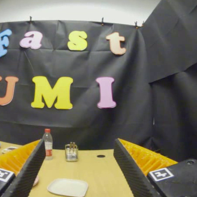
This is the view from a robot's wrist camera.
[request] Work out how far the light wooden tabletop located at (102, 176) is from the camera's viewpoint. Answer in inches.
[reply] About 22.3 inches.
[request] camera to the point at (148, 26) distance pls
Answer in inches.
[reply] It's roughly 46.8 inches from the lens.
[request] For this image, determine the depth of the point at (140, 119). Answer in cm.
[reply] The camera is 119.7 centimetres from the point at (140, 119).
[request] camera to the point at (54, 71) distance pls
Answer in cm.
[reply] It's 118.8 centimetres away.
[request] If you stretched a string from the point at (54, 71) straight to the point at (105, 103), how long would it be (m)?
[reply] 0.554 metres
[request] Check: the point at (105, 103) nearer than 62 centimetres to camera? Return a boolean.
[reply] False
